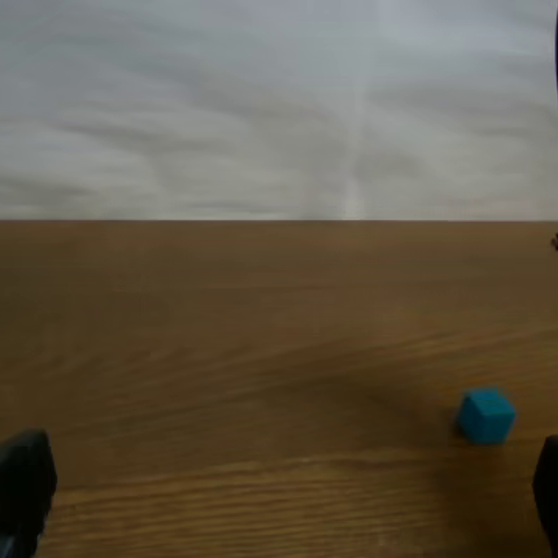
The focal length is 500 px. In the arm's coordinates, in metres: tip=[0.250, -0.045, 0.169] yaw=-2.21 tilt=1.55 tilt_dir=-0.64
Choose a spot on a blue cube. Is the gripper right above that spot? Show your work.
Blue cube: pixel (487, 416)
Going straight down, the gripper lands: below the image
Offset right in the image ≈ 0.138 m
Offset up in the image ≈ 0.198 m
Image right, in the arm's axes = (cos(yaw), sin(yaw)) = (cos(-2.21), sin(-2.21)) = (-0.597, -0.803)
Image up, in the arm's axes = (-sin(yaw), cos(yaw)) = (0.803, -0.597)
Move = offset right · image right + offset up · image up = 0.138 · (-0.597, -0.803) + 0.198 · (0.803, -0.597) = (0.077, -0.229) m
Goal = tip + move = (0.250, -0.045) + (0.077, -0.229) = (0.327, -0.274) m
Length of the move = √(0.077² + (-0.229)²) = 0.242 m
Lined up (within 0.02 m)? 0.242 ≥ 0.02, so no
